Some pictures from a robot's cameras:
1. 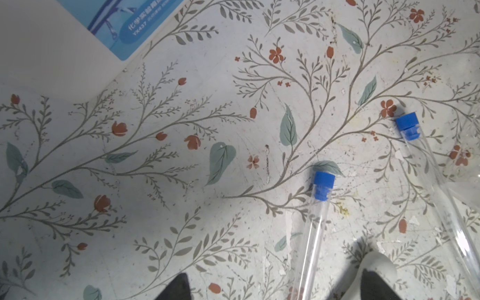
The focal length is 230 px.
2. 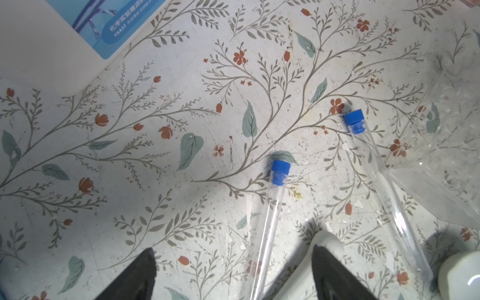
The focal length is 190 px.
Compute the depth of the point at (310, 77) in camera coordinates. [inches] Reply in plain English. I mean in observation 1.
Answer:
The range from the camera to the point at (310, 77) is 7.6 inches.
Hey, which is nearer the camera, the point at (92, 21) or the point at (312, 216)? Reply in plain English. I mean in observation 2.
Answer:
From the camera's viewpoint, the closer of the point at (92, 21) and the point at (312, 216) is the point at (92, 21).
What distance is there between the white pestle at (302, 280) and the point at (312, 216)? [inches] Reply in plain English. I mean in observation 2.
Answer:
The distance separating the white pestle at (302, 280) and the point at (312, 216) is roughly 2.0 inches.
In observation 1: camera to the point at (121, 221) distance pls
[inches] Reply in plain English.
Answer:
Along the camera's viewing axis, the point at (121, 221) is 7.4 inches out.
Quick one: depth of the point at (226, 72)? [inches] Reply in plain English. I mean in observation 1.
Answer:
The depth of the point at (226, 72) is 7.8 inches.
